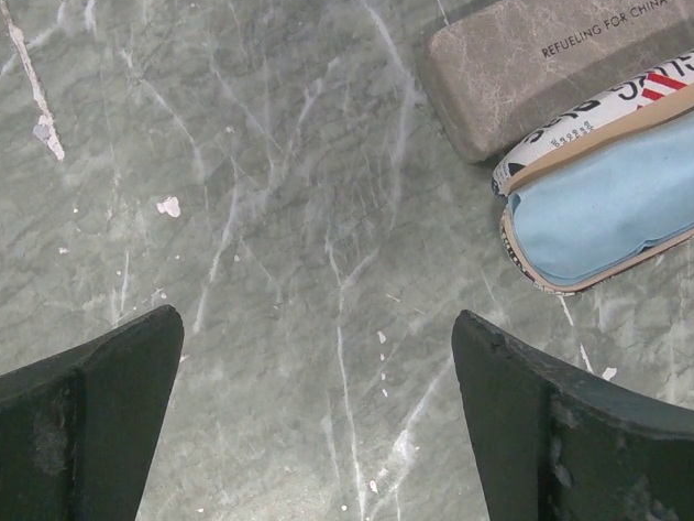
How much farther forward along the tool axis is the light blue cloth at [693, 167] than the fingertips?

11.3 centimeters

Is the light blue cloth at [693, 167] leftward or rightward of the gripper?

right

